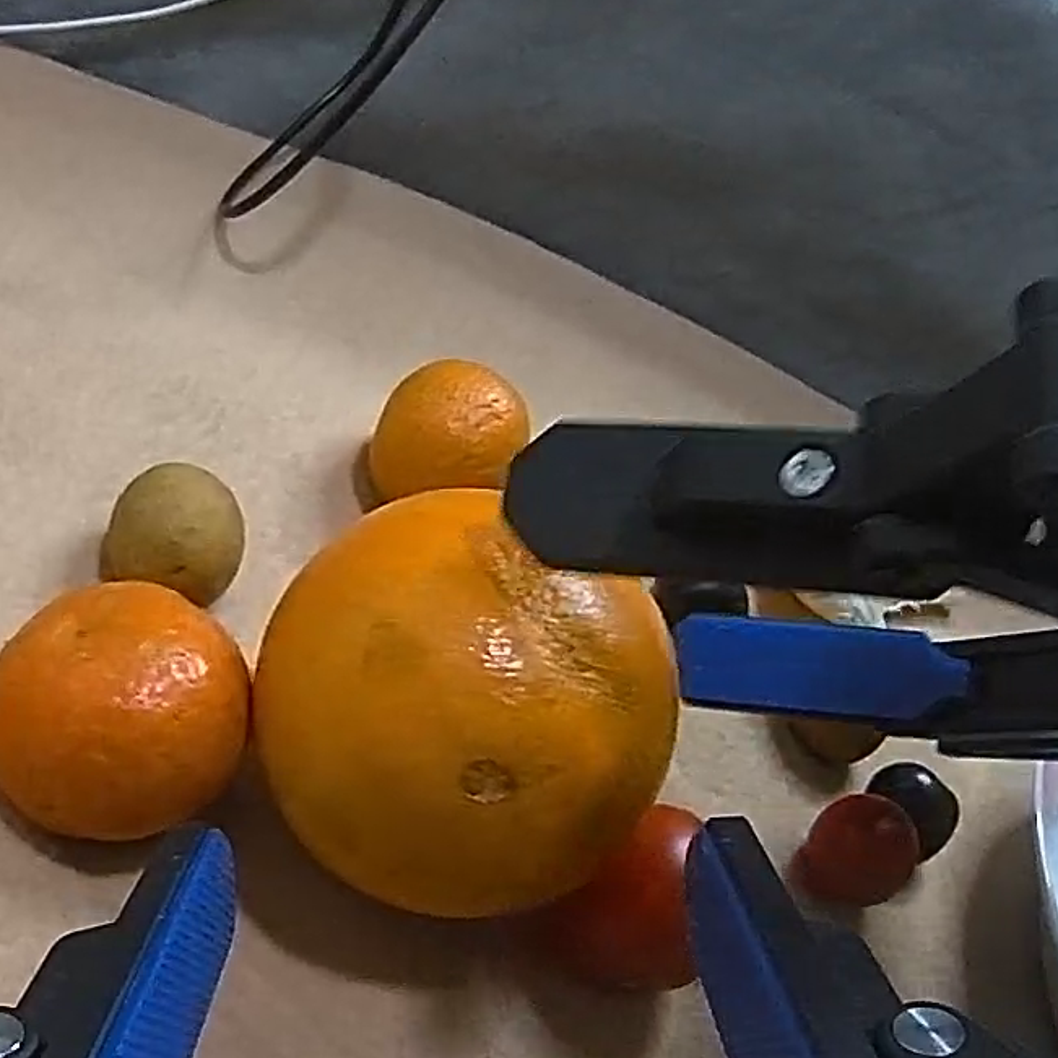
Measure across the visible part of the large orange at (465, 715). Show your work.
Actual span ~ 5.7 cm
Edge pixels: (282, 598), (634, 823)
Span in the image = sqrt((634 - 282)**2 + (823 - 598)**2) = 418 px
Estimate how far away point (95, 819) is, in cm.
13.2
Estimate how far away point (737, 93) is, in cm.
28.6
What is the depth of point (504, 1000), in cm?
15.4
